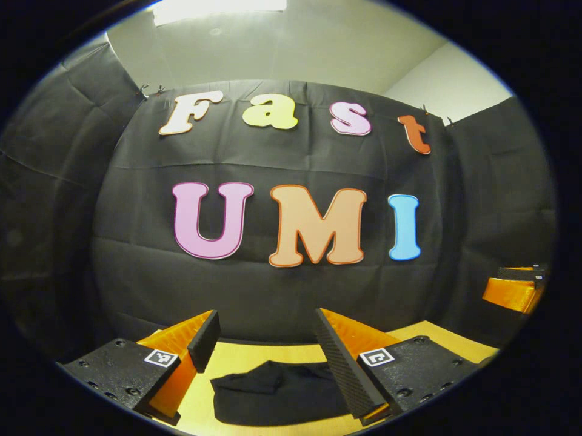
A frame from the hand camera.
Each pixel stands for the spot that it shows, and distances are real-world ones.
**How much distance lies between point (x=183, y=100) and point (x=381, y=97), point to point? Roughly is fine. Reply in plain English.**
I'd say 101 centimetres.

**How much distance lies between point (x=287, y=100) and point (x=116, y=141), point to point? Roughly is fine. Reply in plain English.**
I'd say 85 centimetres.

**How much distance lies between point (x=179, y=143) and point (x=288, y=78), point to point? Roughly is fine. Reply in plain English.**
I'd say 73 centimetres.

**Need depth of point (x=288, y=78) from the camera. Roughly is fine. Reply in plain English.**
Around 81 centimetres.

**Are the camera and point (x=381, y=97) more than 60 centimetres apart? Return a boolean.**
True

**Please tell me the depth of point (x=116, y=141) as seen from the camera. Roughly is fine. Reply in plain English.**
56 centimetres, roughly.

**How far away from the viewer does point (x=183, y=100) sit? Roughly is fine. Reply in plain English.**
Close to 68 centimetres.

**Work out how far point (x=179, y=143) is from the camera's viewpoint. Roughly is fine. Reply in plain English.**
It's 63 centimetres away.

